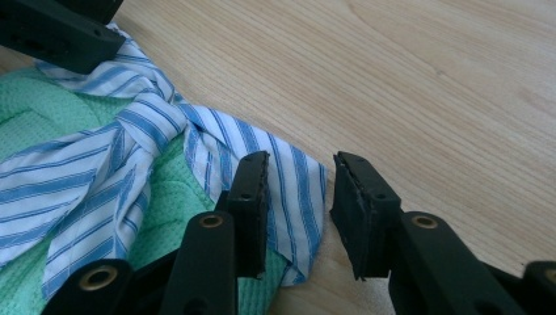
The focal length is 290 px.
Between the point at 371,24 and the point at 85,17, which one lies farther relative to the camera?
the point at 371,24

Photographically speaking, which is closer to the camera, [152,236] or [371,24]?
[152,236]

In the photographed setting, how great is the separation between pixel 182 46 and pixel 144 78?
0.104 feet

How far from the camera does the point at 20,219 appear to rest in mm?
95

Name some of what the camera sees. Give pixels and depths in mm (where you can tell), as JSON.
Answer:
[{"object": "striped collar", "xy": [164, 143], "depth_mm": 108}, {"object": "green mesh garment", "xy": [39, 118]}]

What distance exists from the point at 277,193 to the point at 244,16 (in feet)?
0.344

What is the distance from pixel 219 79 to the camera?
136 millimetres

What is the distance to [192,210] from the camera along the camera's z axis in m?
0.095

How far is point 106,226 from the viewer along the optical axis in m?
0.099

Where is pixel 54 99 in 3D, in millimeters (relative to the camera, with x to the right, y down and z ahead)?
(-101, -26, 128)

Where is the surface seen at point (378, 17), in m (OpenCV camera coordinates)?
(0.052, -0.071, 0.145)

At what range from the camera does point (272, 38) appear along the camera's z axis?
143 millimetres

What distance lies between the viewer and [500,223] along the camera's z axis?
0.108 meters

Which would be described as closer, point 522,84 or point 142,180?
point 142,180

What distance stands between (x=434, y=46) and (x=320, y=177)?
0.098 meters

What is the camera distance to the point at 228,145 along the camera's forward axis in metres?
0.105

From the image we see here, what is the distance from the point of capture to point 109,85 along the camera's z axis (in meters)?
0.124

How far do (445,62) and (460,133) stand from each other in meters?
0.037
